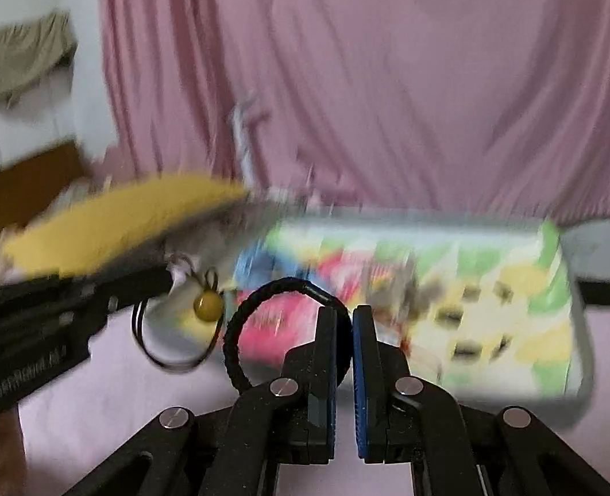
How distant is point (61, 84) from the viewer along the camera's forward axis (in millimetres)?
2009

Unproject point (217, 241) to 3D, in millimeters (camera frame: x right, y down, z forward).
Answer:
(-216, -14, 855)

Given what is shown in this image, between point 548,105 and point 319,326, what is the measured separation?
1.124m

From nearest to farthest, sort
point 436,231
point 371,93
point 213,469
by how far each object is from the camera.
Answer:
point 213,469 → point 436,231 → point 371,93

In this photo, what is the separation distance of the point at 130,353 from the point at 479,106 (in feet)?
3.647

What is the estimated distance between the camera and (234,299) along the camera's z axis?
0.344m

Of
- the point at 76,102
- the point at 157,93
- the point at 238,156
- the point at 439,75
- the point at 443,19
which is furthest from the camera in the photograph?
the point at 76,102

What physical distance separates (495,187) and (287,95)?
834 millimetres

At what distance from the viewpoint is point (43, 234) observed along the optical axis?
63.7cm

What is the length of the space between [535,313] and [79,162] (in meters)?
2.877

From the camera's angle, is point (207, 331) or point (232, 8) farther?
point (232, 8)

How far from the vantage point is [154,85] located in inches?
61.17

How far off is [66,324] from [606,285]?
1493 millimetres

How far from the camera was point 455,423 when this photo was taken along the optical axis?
0.064 meters

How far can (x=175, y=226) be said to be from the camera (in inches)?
30.61

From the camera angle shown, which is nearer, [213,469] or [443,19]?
[213,469]

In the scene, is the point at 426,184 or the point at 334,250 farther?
the point at 426,184

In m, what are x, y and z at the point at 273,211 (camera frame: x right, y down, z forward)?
(-0.093, -0.108, 1.040)

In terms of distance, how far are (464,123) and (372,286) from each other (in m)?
0.958

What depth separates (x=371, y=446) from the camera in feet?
0.222

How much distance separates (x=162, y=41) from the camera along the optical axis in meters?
1.384

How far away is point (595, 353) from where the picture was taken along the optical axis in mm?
190

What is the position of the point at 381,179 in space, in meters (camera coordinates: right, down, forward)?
(0.279, -0.251, 1.255)
